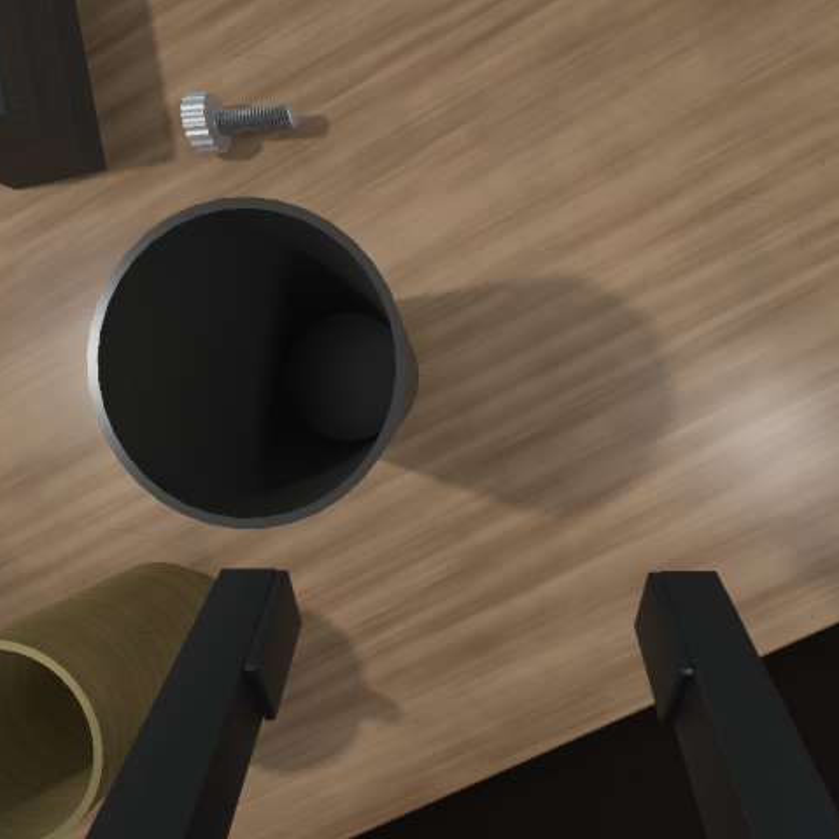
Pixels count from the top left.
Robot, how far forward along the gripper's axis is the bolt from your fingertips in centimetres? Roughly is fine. 21cm
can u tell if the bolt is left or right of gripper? left
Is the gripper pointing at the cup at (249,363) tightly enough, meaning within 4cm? no
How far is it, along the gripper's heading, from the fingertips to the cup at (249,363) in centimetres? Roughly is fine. 14cm
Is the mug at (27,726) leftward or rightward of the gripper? left
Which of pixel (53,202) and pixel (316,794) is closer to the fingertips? pixel (316,794)
